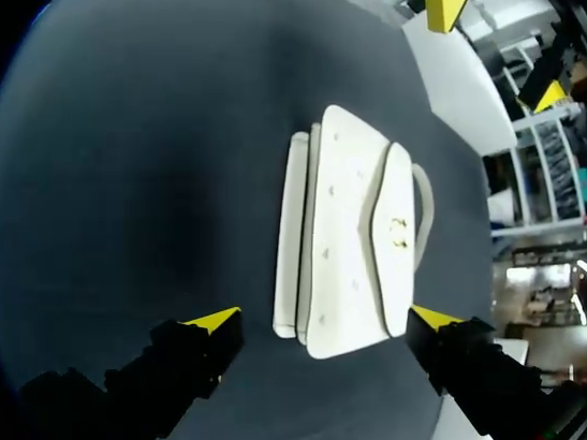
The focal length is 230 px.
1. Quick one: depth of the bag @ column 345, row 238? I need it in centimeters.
roughly 16.4 cm
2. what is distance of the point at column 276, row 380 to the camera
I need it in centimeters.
roughly 17.8 cm
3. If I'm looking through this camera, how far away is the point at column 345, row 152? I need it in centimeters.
roughly 17.6 cm
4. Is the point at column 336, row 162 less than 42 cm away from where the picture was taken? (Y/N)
Y
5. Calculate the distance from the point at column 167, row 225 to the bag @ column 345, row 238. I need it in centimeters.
roughly 13.9 cm
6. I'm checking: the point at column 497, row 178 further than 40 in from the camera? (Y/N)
Y
